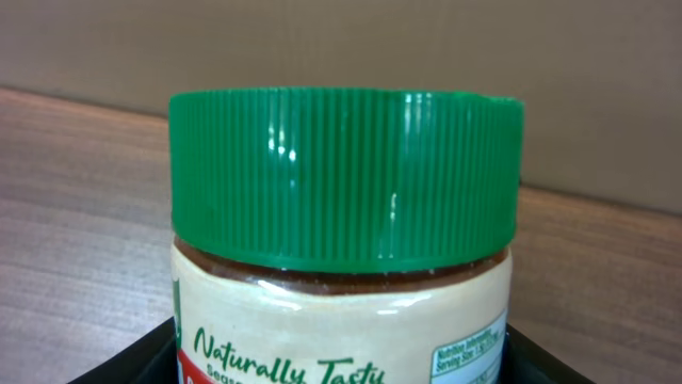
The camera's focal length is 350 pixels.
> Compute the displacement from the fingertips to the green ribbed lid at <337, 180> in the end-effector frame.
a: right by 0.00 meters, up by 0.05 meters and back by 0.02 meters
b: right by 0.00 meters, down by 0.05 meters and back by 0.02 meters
a: right by 0.00 meters, up by 0.05 meters and back by 0.02 meters
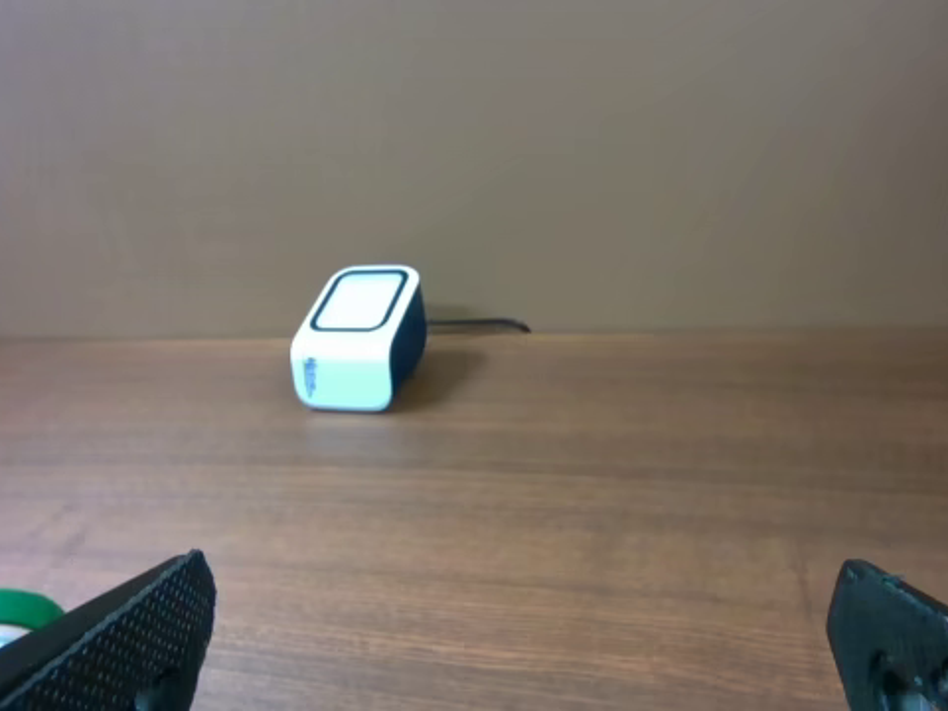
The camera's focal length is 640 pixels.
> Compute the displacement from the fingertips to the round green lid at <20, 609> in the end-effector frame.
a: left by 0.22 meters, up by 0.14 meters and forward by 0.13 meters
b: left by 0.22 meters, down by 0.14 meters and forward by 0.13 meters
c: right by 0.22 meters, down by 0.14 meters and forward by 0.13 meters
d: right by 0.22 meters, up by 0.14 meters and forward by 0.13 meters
b: left by 0.22 meters, down by 0.14 meters and forward by 0.13 meters
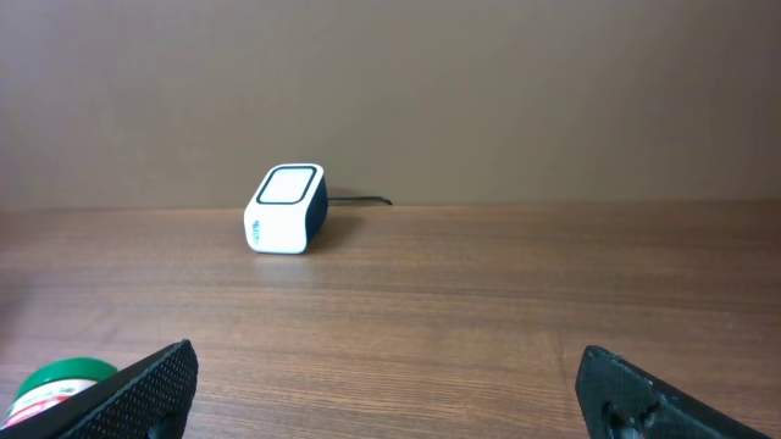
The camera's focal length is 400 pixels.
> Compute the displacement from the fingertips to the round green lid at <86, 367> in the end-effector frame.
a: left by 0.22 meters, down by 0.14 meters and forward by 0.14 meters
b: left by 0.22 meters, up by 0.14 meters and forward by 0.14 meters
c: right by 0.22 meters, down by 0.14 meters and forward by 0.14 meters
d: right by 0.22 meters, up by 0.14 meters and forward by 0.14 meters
a: left by 0.22 meters, down by 0.14 meters and forward by 0.14 meters
